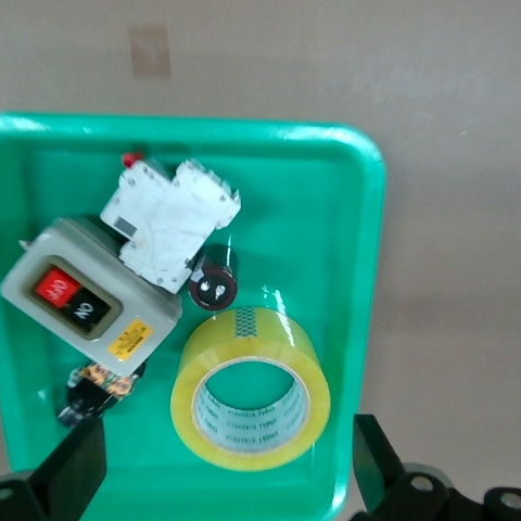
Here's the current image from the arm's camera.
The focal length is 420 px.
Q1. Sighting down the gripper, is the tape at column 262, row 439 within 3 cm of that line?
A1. no

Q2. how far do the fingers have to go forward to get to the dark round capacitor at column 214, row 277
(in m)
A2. 0.097 m

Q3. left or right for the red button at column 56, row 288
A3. left

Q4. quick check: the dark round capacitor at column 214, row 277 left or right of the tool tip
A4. left

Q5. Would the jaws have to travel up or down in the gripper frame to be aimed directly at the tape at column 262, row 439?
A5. down

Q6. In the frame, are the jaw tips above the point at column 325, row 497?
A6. yes

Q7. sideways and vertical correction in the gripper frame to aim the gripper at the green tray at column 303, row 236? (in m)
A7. right 0.043 m, up 0.071 m

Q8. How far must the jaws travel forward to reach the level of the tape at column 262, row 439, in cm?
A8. 14.6 cm

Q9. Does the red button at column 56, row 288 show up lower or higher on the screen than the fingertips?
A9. higher

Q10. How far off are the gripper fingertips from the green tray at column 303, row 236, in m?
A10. 0.167 m

